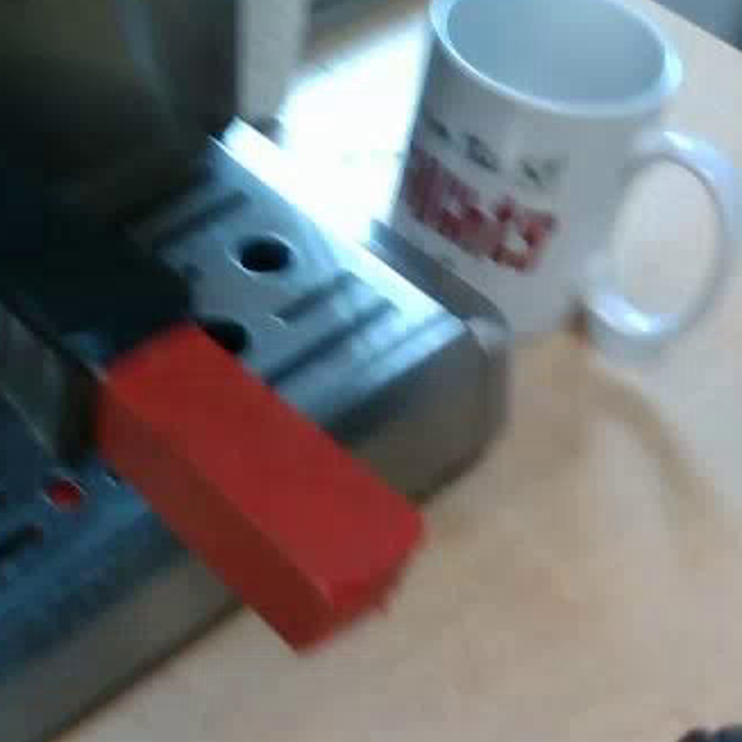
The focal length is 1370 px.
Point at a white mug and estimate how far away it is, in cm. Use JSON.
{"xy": [552, 80], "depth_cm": 49.4}
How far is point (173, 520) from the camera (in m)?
0.188
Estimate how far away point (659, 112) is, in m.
0.436
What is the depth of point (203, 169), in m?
0.446
